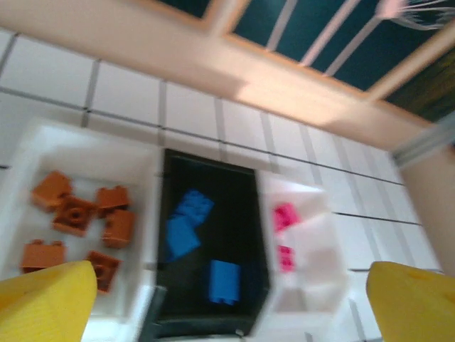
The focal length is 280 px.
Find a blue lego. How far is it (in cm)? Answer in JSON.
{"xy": [225, 273], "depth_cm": 31.1}
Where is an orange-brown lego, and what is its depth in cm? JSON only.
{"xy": [40, 256], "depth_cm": 23.8}
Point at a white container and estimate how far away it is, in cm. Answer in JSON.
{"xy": [97, 159], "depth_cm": 29.2}
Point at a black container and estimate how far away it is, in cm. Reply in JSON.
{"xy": [228, 181], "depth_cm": 34.4}
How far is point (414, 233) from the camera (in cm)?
60.1
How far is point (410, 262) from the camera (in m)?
0.544
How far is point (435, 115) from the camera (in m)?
0.633
